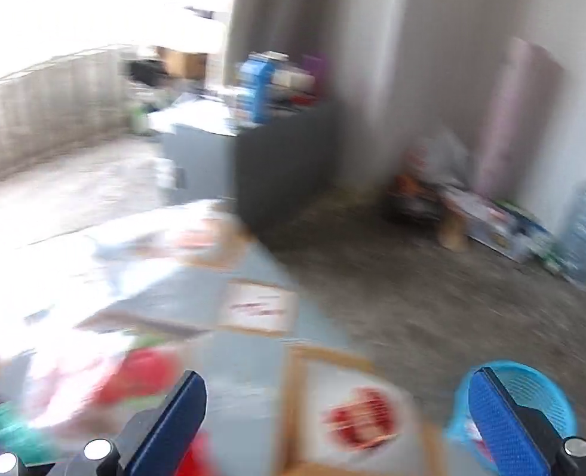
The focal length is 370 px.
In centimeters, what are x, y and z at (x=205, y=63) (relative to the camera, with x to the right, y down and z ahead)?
(-39.1, -75.1, 142.2)

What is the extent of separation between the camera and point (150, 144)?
193.7 centimetres

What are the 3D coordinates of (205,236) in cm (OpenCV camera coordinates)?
(-10.6, -0.3, 43.7)

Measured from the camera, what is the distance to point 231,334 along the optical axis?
324mm

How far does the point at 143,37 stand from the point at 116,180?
0.946 m

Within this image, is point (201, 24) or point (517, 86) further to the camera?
point (201, 24)

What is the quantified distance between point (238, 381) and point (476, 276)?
1.071 metres

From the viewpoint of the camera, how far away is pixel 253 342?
31.8 cm

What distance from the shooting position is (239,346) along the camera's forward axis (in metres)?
0.315

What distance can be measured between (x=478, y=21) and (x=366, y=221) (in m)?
1.051

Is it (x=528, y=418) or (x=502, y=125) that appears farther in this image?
(x=502, y=125)

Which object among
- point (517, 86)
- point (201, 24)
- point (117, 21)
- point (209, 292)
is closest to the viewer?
point (209, 292)

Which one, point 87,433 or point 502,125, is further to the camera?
point 502,125

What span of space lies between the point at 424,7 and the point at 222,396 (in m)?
1.357

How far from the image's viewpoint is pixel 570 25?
979 mm

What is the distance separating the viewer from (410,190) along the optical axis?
4.308 ft

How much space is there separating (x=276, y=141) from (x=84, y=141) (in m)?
1.546

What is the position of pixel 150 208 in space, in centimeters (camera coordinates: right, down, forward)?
(-56.9, -12.5, 138.6)

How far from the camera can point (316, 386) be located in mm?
283

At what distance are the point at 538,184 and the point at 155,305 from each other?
1616 mm

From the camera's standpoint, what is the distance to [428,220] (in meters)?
1.255

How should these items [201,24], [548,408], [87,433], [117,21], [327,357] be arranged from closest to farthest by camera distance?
[87,433]
[327,357]
[548,408]
[201,24]
[117,21]

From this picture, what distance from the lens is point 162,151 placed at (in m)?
1.140
